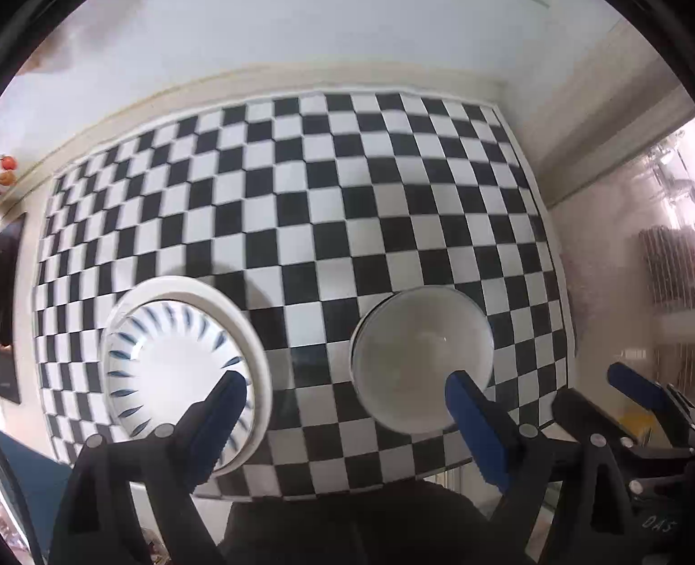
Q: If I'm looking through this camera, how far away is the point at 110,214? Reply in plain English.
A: Estimated at 26.8 cm.
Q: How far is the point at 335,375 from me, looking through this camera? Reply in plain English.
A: It's roughly 26.3 cm from the lens.
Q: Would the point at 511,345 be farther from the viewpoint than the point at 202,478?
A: yep
